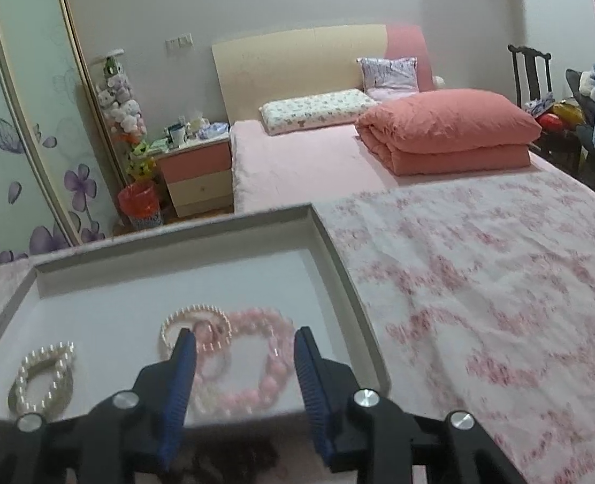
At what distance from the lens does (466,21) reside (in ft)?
6.321

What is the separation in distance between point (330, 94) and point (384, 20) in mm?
762

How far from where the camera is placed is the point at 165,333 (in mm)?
237

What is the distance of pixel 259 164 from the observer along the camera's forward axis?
140.9cm

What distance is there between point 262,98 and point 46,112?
4.380 feet

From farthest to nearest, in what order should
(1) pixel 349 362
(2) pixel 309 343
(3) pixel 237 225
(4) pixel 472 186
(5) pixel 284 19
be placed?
1. (5) pixel 284 19
2. (4) pixel 472 186
3. (3) pixel 237 225
4. (1) pixel 349 362
5. (2) pixel 309 343

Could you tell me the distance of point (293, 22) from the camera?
183.8cm

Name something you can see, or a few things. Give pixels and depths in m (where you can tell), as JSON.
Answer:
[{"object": "white pearl bracelet", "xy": [43, 380]}, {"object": "pink bead bracelet", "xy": [268, 364]}, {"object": "grey-white tray", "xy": [353, 294], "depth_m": 0.213}, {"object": "thin pearl bracelet", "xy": [193, 318]}]

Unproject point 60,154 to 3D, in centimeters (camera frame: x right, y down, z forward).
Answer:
(-125.5, -49.7, 139.3)

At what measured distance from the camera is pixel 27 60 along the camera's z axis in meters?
1.064

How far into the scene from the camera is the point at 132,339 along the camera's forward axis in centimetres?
23.6

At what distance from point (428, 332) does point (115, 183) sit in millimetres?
2371

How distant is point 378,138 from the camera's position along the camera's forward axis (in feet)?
4.374

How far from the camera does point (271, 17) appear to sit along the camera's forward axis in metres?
1.799

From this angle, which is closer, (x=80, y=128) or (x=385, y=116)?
(x=385, y=116)

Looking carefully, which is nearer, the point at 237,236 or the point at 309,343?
the point at 309,343

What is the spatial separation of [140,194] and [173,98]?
0.714 metres

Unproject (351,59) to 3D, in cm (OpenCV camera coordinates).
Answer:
(40.6, -122.2, 195.7)
